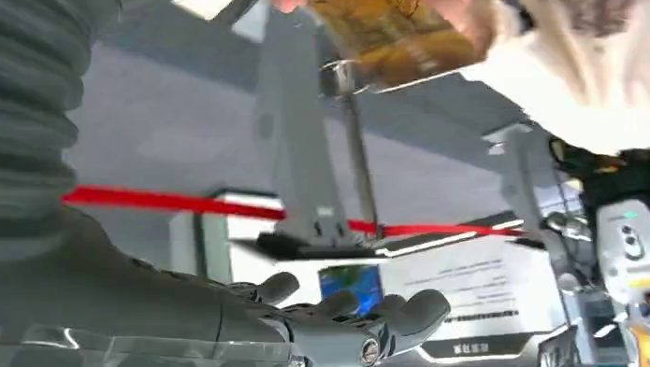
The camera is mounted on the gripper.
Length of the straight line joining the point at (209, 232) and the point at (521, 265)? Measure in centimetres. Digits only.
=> 490.4
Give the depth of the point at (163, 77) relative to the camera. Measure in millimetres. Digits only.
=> 1991
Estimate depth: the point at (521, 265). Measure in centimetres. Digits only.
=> 618.3
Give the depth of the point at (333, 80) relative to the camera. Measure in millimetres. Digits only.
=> 2196
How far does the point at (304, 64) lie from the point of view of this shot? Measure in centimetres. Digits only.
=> 154.1
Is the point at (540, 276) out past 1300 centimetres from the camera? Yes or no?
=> No.
